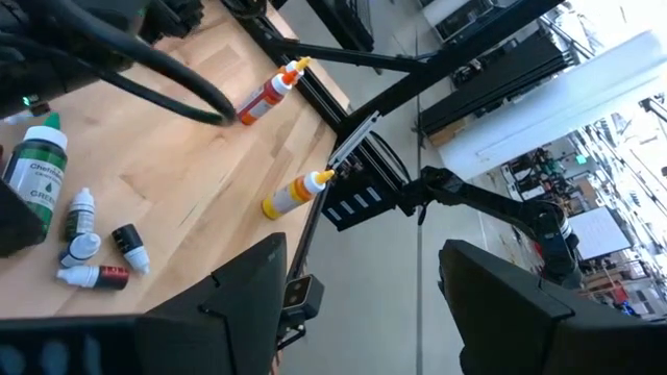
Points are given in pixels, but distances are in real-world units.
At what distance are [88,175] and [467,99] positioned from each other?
151.78 inches

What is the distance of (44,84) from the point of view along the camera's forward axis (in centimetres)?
19.6

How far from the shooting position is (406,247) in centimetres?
256.9

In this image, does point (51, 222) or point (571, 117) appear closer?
point (51, 222)

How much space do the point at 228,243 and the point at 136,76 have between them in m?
0.228

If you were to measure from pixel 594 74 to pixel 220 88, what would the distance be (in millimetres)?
3872

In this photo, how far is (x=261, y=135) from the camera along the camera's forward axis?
0.537 m

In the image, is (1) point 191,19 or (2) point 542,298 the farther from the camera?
(1) point 191,19

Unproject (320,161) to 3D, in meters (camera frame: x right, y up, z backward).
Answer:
(-0.030, 0.057, -0.642)

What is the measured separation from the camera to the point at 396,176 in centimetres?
82.5

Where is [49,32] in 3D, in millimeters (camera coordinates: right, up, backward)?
(-147, 82, -172)

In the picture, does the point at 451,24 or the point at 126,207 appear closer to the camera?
the point at 126,207

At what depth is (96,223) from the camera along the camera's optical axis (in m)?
0.303

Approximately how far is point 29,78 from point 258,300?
0.212 metres

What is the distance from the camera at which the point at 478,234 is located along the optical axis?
3910 mm

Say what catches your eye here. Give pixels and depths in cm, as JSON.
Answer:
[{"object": "green-labelled bottle", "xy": [43, 166], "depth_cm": 25.9}]

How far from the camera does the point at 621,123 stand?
4.113 metres

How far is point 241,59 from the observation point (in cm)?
58.1
